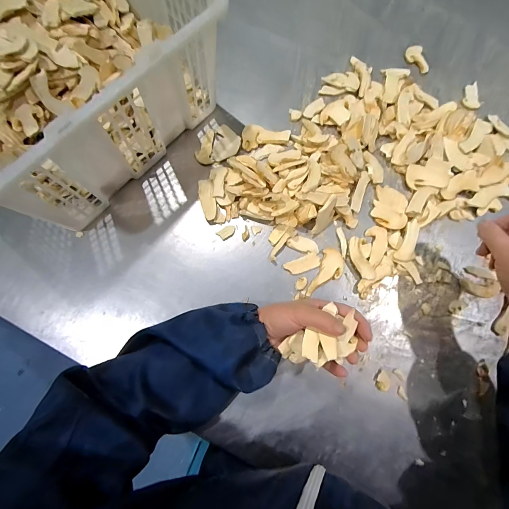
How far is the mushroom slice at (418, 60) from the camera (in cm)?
48.8
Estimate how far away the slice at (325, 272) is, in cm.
40.1
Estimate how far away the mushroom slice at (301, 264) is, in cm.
40.2
